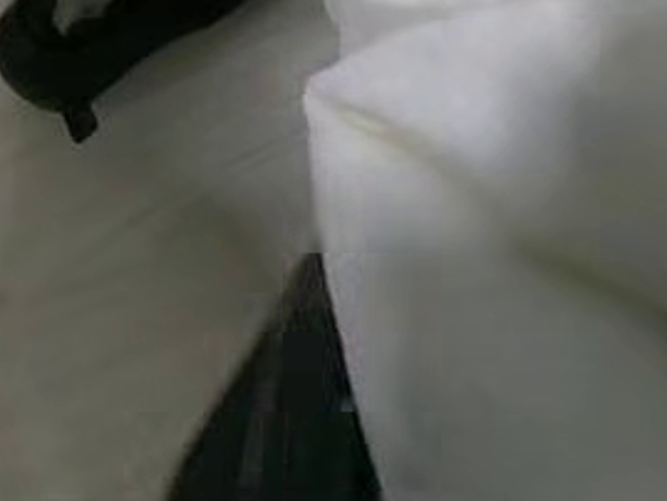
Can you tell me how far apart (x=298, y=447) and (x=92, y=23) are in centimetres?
55.0

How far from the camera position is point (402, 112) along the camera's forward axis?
7.1cm

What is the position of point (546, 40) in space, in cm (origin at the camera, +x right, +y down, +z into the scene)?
(1.5, -1.4, 6.6)

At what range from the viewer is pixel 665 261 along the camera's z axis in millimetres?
65

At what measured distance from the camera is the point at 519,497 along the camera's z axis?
65 millimetres

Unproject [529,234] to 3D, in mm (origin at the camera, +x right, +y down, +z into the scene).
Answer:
(13, -1, 66)

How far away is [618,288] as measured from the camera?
0.220 feet

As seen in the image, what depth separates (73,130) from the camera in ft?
2.018

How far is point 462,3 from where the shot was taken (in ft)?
0.274

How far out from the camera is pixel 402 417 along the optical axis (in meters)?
0.068

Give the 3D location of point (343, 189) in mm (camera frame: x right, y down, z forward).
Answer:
(1, -4, 72)

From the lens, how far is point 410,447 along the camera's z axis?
0.068 meters

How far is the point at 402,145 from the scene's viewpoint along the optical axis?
70mm
